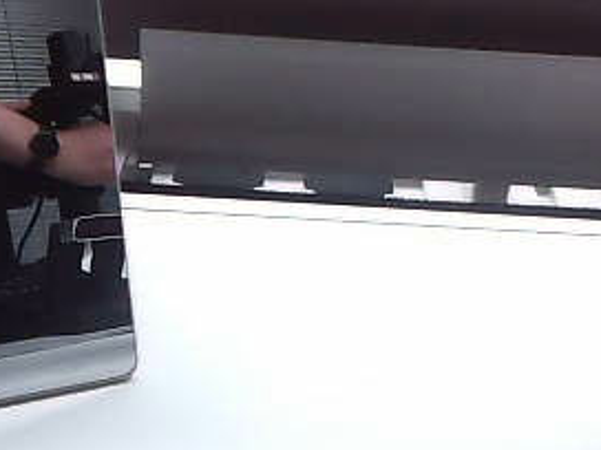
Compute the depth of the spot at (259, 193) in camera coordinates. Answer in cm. ~54.0 centimetres.
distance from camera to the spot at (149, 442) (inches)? ~13.5 inches.
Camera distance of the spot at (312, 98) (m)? ~0.564 metres.
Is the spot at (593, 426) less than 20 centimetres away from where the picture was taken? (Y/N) N.
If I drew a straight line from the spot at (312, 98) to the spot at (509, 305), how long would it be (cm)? ~18.8 centimetres.
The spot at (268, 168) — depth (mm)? ~577 millimetres.
